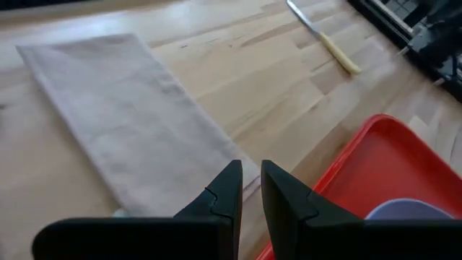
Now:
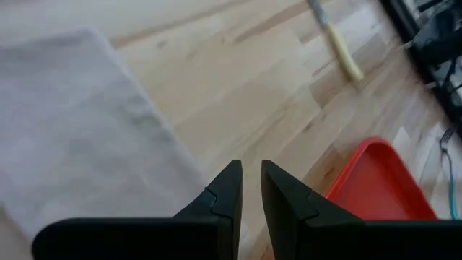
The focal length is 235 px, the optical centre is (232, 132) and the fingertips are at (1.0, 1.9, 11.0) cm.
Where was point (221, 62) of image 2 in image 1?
[230, 59]
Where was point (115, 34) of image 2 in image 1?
[150, 39]
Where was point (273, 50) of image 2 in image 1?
[274, 52]
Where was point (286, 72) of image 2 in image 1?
[288, 67]
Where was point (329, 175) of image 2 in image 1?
[339, 148]
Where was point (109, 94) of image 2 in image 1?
[146, 73]
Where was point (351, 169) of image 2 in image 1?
[360, 137]
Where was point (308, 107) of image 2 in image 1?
[312, 93]
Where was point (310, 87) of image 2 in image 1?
[311, 78]
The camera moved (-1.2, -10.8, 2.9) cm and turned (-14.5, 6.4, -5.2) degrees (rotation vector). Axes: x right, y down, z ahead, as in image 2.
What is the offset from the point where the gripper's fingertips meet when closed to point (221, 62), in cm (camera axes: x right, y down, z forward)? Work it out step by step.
In image 1: (230, 59)
Lens distortion: small
With the camera's turn undone = (230, 59) rotated by (14.5, -6.4, 5.2) degrees = (212, -15)
Disparity in y = -15 - 62 = -77 px
Pixels from centre = -15 - 132 = -147 px
Depth = (focal length × move down - pixels from centre × move ahead) / disparity = (235 × (-10.8) - (-147) × 2.9) / (-77) = (-2538 - (-426.3)) / (-77) = -2111.7 / (-77) = 27.4 cm
Right of the camera = (x - centre x) × depth / focal length = (221 - 232) × 27.4 / 235 = -1.3 cm
Down from the camera = (y - centre y) × depth / focal length = (62 - 132) × 27.4 / 235 = -8.2 cm
Offset = (right, down, depth) - fingertips = (-1.3, -8.2, 27.4) - (1.0, 1.9, 11.0) = (-2.3, -10.1, 16.4) cm
Would closing now pinch that exact spot? no
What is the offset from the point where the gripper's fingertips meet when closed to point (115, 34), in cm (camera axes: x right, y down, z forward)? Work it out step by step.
In image 1: (150, 39)
Lens distortion: small
With the camera's turn undone = (150, 39) rotated by (14.5, -6.4, 5.2) degrees = (117, -57)
Disparity in y = -57 - 34 = -91 px
Pixels from centre = -57 - 132 = -189 px
Depth = (focal length × move down - pixels from centre × move ahead) / disparity = (235 × (-10.8) - (-189) × 2.9) / (-91) = (-2538 - (-548.1)) / (-91) = -1989.9 / (-91) = 21.9 cm
Right of the camera ≈ -11.1 cm
Down from the camera ≈ -9.2 cm
Offset = (right, down, depth) - fingertips = (-11.1, -9.2, 21.9) - (1.0, 1.9, 11.0) = (-12.1, -11.1, 10.9) cm
Would closing now pinch that exact spot? no
